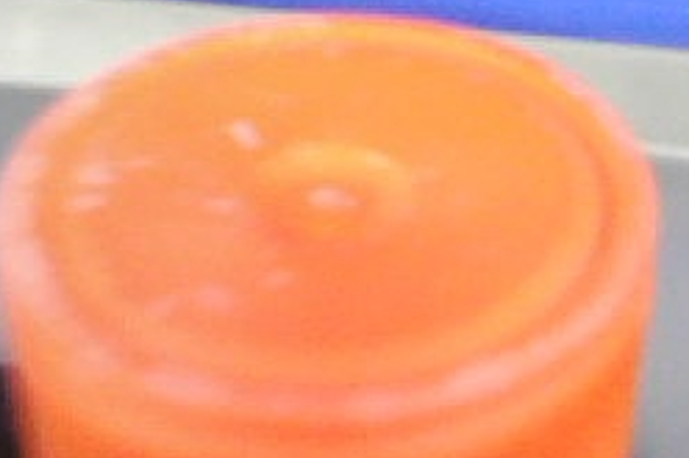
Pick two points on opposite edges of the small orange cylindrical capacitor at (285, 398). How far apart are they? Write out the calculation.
Physical span ≈ 4.0 cm
Edges: (15, 398), (634, 398)
Apparent span = 634 - 15 = 619 px
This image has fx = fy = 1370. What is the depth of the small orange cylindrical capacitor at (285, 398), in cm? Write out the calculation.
Depth = focal length * physical span / apparent span = 1370 * 4.0 / 619 = 8.9 cm
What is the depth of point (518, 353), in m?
0.08
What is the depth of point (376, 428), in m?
0.08
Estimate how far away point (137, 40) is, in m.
0.25
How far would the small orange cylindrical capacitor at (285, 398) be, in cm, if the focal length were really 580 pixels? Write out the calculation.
Depth = focal length * physical span / apparent span = 580 * 4.0 / 619 = 3.7 cm
